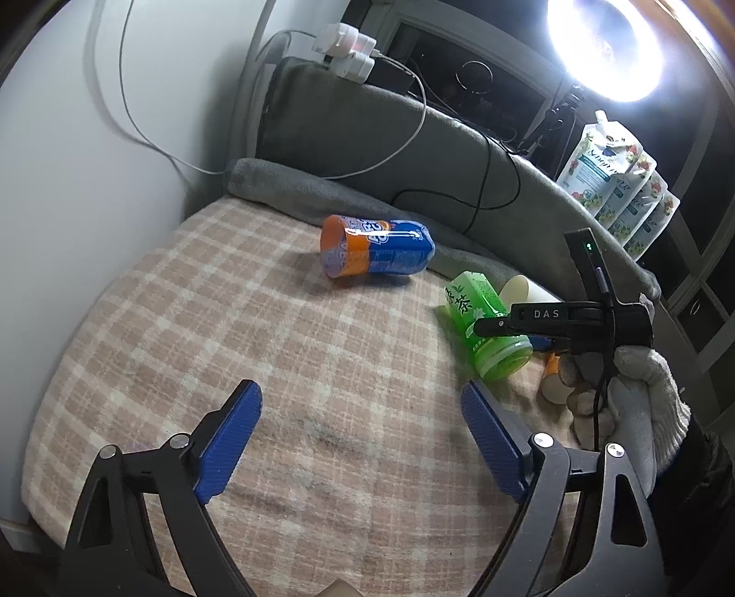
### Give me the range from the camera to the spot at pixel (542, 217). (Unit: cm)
about 34.3cm

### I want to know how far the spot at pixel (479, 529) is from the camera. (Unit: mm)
about 165mm

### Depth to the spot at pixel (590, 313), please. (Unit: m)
about 0.163m

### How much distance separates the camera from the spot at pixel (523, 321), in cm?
about 20.3cm

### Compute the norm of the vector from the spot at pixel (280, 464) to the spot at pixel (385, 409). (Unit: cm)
about 9.7cm

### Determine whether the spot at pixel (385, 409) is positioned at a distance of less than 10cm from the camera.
no

